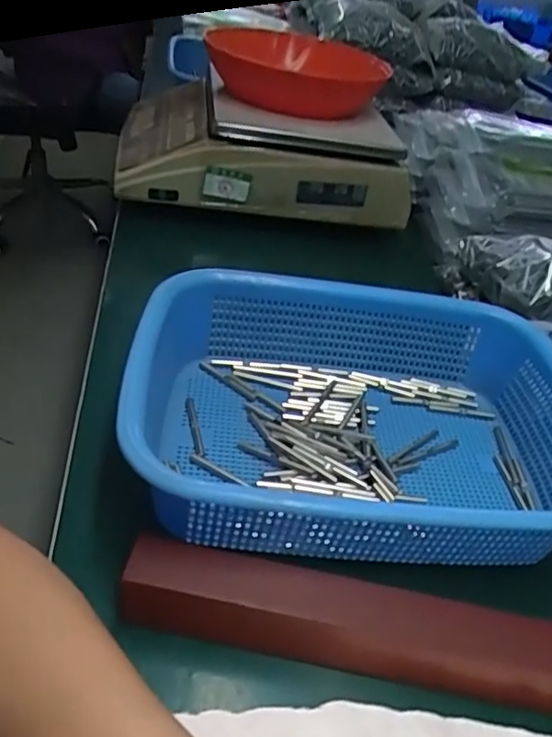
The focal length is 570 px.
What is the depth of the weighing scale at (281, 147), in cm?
71.7
